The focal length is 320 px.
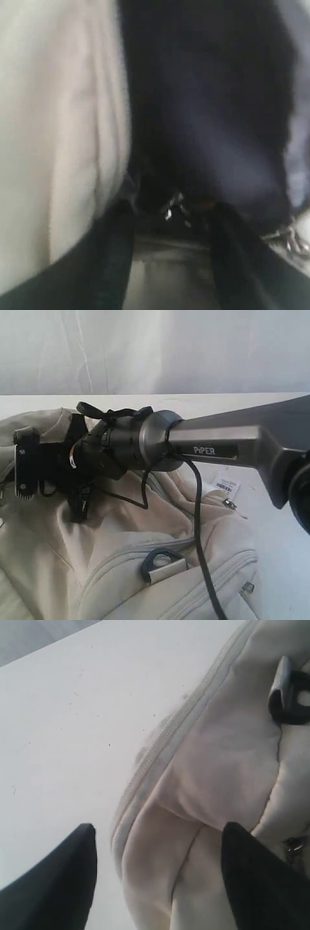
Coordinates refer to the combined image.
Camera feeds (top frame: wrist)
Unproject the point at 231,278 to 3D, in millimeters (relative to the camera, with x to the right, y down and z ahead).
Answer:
(22, 34, 91)

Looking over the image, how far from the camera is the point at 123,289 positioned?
10.8 cm

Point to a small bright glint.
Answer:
[169, 213]

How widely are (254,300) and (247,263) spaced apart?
11mm

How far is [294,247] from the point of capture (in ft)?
0.41

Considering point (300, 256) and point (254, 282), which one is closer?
point (254, 282)

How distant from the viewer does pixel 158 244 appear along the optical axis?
0.391 feet

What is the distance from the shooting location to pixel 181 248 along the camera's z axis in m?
0.12

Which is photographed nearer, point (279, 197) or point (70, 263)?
point (70, 263)

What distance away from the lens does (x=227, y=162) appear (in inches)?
4.42

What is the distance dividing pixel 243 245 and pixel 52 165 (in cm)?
6.0

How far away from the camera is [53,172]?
0.325 ft

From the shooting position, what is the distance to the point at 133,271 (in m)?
0.12

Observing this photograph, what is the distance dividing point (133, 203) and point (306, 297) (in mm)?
67

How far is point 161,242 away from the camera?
0.12 m

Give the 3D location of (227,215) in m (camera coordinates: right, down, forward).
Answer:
(0.024, 0.020, 0.104)

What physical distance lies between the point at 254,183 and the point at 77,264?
68mm

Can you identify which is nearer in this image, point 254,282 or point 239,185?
point 254,282
